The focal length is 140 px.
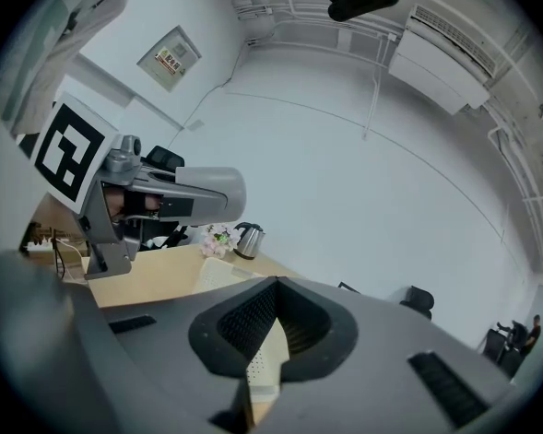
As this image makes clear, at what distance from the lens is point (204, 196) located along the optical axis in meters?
0.147

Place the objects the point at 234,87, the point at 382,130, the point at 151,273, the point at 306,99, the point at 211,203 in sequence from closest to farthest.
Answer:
1. the point at 211,203
2. the point at 151,273
3. the point at 382,130
4. the point at 306,99
5. the point at 234,87

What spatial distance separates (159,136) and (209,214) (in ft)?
5.453

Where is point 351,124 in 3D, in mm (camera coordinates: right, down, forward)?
(697, -800, 969)

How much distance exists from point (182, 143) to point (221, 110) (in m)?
0.586

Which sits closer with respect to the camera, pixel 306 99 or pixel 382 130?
pixel 382 130

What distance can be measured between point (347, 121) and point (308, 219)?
944 millimetres

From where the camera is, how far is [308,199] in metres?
1.069

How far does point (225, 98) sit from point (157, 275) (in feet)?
5.995

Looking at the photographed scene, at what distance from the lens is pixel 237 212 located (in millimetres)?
195

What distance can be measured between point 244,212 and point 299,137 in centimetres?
80.4

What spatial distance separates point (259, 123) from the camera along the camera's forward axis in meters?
1.174

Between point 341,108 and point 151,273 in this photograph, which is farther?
point 341,108

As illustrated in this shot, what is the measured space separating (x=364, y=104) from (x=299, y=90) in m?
0.653

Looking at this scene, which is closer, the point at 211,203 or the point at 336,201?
the point at 211,203

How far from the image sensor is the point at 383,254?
923 mm

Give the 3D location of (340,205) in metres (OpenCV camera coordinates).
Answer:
(0.535, -0.091, 1.008)

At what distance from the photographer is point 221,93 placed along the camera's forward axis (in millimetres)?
1290

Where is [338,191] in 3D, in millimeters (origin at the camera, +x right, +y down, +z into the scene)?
(525, -200, 1011)

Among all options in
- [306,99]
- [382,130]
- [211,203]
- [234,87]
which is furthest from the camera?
[234,87]

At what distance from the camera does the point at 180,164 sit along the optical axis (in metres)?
1.089

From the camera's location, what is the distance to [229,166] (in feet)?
4.077

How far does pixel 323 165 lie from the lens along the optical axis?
1.039m
